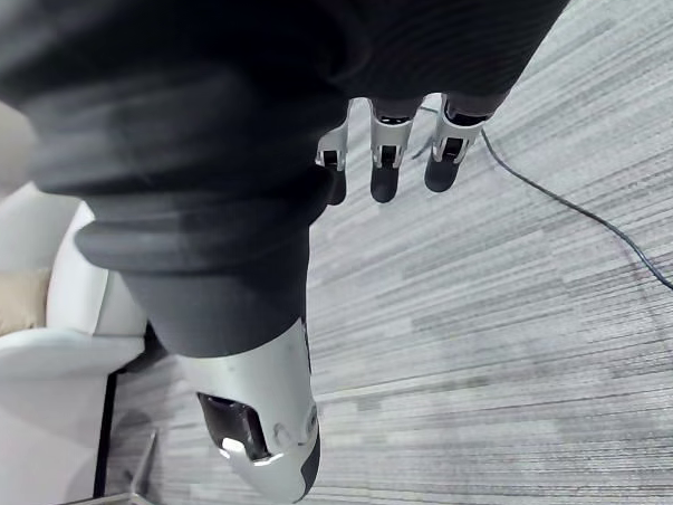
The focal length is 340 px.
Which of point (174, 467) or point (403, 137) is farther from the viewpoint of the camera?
point (174, 467)

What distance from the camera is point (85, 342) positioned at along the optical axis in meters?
1.176

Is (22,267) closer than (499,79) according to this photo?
No

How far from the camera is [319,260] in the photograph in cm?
96.0

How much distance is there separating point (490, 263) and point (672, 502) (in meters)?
0.412

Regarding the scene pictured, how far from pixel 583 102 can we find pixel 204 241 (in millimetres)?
757

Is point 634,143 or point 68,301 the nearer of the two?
point 634,143

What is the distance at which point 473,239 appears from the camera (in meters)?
0.672

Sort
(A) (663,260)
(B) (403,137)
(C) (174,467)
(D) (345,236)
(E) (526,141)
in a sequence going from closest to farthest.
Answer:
(B) (403,137) < (A) (663,260) < (E) (526,141) < (D) (345,236) < (C) (174,467)

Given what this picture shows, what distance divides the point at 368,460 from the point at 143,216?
0.817m

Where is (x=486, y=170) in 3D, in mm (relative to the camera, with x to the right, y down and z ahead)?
(303, -166, 688)

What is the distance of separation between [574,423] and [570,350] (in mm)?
111

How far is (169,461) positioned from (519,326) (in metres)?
1.448

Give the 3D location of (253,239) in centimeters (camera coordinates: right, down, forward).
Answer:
(-1.5, -0.2, 5.9)

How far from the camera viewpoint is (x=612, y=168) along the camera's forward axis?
0.547m

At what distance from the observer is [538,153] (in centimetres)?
63.0

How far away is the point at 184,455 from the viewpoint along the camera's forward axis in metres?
1.260

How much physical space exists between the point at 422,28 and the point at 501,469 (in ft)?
2.270

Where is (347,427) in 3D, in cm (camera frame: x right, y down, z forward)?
(2.7, 41.1, 77.6)

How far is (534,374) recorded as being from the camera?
55.4 cm

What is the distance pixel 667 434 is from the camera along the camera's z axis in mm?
437

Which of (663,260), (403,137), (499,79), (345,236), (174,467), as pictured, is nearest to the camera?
(499,79)

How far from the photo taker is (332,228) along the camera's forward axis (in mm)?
953
